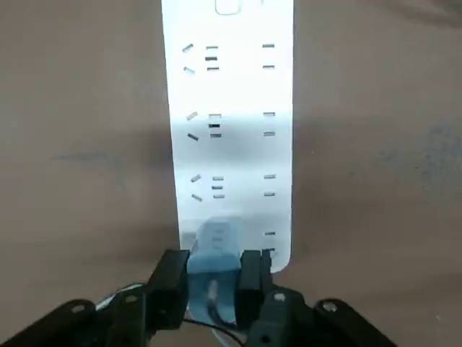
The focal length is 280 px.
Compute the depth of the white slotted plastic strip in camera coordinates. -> 17 cm.
